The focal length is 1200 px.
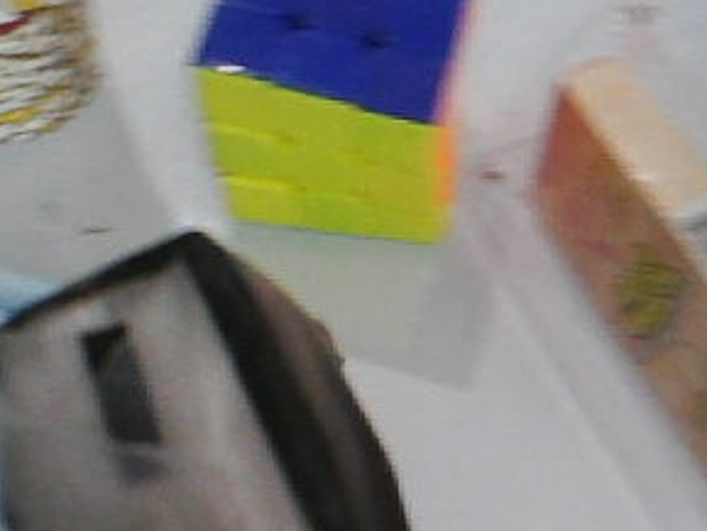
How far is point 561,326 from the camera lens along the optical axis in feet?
1.56

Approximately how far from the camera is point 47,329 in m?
0.09

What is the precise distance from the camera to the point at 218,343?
0.09 meters

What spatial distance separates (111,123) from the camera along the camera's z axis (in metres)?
0.51

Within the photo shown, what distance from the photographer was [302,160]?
17.56 inches

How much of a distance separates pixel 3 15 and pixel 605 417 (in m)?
0.27

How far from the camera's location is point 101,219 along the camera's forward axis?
489 millimetres

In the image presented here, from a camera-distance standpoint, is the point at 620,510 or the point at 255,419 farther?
the point at 620,510

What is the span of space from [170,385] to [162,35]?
470 mm

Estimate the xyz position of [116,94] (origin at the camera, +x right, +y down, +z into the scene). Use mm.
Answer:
(-103, -74, 520)

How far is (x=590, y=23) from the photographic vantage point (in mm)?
548

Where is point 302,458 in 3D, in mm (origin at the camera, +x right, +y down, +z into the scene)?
(-4, 14, 84)

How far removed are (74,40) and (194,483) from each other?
42.2 cm

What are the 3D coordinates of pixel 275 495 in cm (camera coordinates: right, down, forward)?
(-0.5, 1.6, 8.3)

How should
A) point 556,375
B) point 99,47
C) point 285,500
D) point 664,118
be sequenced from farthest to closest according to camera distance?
point 99,47 > point 556,375 > point 664,118 > point 285,500

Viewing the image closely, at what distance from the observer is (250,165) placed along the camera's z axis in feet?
1.50

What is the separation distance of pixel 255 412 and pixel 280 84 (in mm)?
337

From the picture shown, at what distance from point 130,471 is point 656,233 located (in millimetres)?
349

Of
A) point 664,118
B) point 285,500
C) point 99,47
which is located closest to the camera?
point 285,500

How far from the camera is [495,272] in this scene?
0.49m

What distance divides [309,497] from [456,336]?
39.2 cm

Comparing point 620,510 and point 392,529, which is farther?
point 620,510
